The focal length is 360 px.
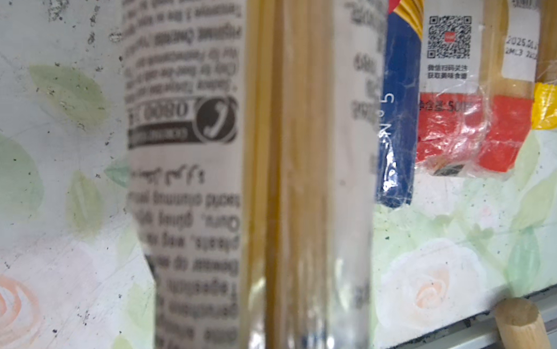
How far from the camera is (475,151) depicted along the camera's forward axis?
22.5 cm

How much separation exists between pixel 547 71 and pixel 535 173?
0.243 feet

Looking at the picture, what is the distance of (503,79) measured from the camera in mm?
214

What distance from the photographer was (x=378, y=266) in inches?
9.97

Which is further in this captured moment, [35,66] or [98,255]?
[98,255]

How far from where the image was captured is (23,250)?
0.19m

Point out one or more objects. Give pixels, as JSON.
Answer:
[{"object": "clear blue-ended spaghetti bag", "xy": [257, 104]}]

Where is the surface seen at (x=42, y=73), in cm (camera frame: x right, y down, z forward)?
(-12.6, -5.0, 18.1)

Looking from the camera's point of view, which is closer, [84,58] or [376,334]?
[84,58]

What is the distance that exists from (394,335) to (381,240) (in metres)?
0.07

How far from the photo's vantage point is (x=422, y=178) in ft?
0.82

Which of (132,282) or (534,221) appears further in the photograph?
(534,221)

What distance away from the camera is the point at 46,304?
20.2 centimetres

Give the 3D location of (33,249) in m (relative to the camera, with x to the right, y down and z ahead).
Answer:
(-0.135, 0.038, 0.195)

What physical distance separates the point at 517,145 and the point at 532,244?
9.4 cm

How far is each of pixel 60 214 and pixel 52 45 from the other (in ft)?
0.28

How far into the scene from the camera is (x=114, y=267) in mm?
208

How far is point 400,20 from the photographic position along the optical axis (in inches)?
7.24
